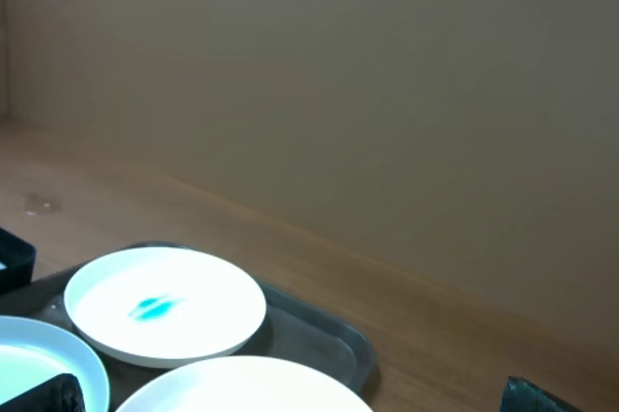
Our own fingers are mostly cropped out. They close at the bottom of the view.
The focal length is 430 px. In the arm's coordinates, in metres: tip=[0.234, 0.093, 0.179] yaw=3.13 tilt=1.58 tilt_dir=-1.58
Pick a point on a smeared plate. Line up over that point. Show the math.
Smeared plate: pixel (166, 306)
Going straight down, the gripper lands: below the image
Offset right in the image ≈ -0.087 m
Offset up in the image ≈ 0.288 m
Image right, in the arm's axes = (cos(yaw), sin(yaw)) = (cos(3.13), sin(3.13)) = (-1.000, 0.012)
Image up, in the arm's axes = (-sin(yaw), cos(yaw)) = (-0.012, -1.000)
Move = offset right × image right + offset up × image up = -0.087 × (-1.000, 0.012) + 0.288 × (-0.012, -1.000) = (0.084, -0.289) m
Target = tip + move = (0.234, 0.093) + (0.084, -0.289) = (0.318, -0.196) m
Distance to move = √(0.084² + (-0.289)²) = 0.301 m
Lined up before moving (within 0.02 m)? 0.301 ≥ 0.02, so no
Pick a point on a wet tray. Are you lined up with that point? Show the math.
Wet tray: pixel (304, 336)
Going straight down, the gripper lands: below the image
Offset right in the image ≈ 0.053 m
Offset up in the image ≈ 0.284 m
Image right, in the arm's axes = (cos(yaw), sin(yaw)) = (cos(3.13), sin(3.13)) = (-1.000, 0.012)
Image up, in the arm's axes = (-sin(yaw), cos(yaw)) = (-0.012, -1.000)
Move = offset right × image right + offset up × image up = 0.053 × (-1.000, 0.012) + 0.284 × (-0.012, -1.000) = (-0.056, -0.283) m
Target = tip + move = (0.234, 0.093) + (-0.056, -0.283) = (0.178, -0.190) m
Distance to move = √((-0.056)² + (-0.283)²) = 0.288 m
Lined up (within 0.02 m)? 0.288 ≥ 0.02, so no
